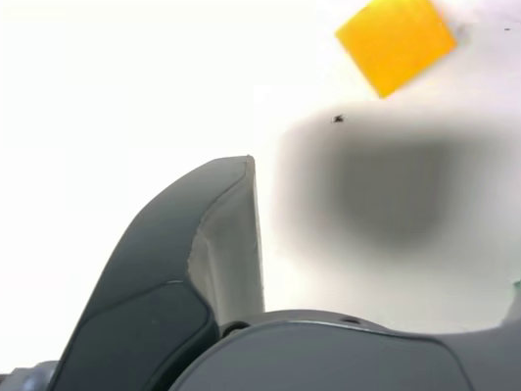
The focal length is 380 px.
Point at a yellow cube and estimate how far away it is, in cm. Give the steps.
Location: (398, 35)
Edges: (371, 1), (421, 71)
Size in pixels = sqrt((421 - 371)**2 + (71 - 1)**2) = 86 px
True size ~ 4.0 cm
Depth = focal length * true size / size in pixels = 380 * 4.0 / 86 = 17.7 cm
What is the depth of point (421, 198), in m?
0.247
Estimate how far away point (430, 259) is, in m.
0.264
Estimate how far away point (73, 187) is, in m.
0.296
